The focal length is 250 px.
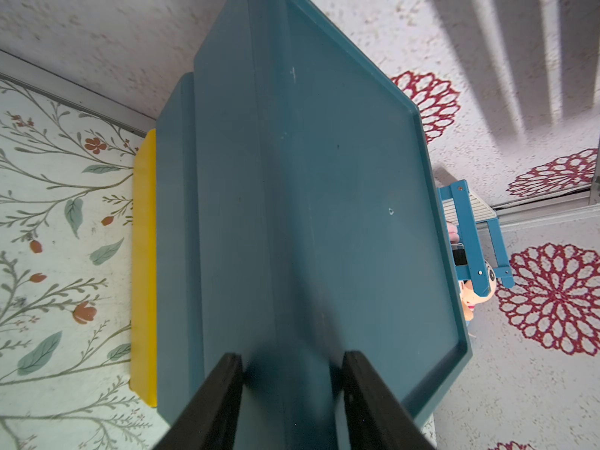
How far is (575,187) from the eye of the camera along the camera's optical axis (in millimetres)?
534

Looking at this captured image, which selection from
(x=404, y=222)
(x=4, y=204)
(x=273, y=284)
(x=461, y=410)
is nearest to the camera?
(x=273, y=284)

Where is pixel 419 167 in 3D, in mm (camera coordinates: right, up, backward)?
(99, 45, -209)

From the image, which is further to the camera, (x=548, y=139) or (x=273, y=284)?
(x=548, y=139)

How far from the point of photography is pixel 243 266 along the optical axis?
0.334 feet

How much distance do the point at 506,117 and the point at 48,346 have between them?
0.55 m

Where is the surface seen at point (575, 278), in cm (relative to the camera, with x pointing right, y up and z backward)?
(58.7, -10.5, -53.9)

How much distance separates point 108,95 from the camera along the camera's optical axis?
0.878ft

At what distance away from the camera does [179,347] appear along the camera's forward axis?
143 mm

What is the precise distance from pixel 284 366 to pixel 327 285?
34mm

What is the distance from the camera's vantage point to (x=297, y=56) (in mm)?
123

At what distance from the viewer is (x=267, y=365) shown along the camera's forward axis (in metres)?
0.09

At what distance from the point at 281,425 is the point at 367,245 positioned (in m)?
0.08

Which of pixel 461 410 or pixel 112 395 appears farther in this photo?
pixel 461 410

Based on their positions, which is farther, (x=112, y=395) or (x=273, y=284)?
(x=112, y=395)

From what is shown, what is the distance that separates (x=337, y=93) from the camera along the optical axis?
0.462ft

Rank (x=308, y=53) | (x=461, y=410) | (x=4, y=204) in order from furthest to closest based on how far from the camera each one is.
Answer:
(x=461, y=410) → (x=4, y=204) → (x=308, y=53)

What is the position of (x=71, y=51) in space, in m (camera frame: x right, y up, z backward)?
(-0.209, 0.150, -0.227)

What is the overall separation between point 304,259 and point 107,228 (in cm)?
23.1

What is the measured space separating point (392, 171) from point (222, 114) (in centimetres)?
11.5

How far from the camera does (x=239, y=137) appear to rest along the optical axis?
0.361 ft

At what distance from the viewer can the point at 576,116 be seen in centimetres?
34.3

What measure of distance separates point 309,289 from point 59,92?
307 mm
